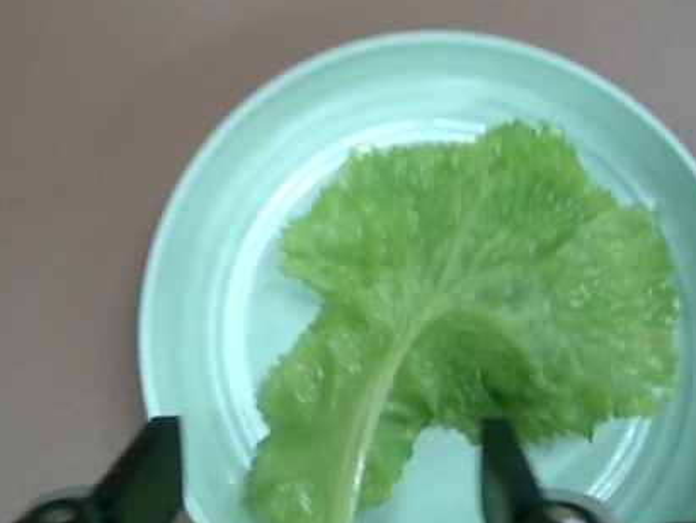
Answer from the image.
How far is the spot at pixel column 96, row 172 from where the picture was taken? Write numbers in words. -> Twenty-four centimetres.
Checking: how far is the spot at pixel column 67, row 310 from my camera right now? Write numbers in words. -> Twenty-two centimetres.
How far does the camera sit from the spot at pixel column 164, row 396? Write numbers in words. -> Twenty centimetres.
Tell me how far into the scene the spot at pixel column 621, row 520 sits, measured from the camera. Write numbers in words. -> Twenty-one centimetres.
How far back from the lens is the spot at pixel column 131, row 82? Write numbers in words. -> Twenty-five centimetres.
